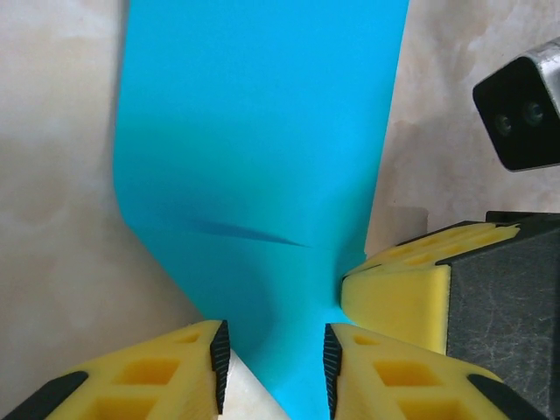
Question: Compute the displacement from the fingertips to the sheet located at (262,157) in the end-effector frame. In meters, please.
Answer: left by 0.005, up by 0.039, forward by 0.039

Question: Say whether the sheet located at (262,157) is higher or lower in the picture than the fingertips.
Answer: higher

